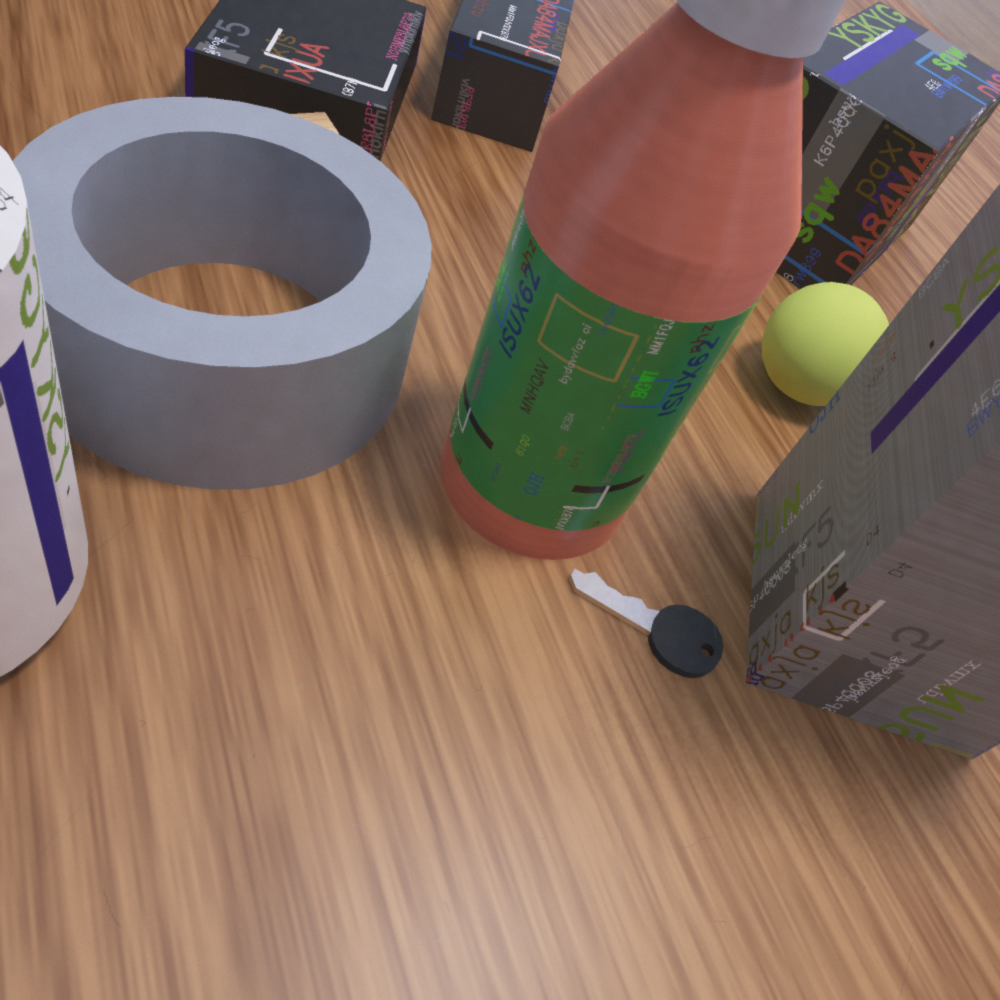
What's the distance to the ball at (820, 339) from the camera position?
302 mm
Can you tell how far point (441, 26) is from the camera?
434 mm
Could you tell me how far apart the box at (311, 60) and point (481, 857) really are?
284 mm
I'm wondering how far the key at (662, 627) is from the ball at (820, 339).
117 mm
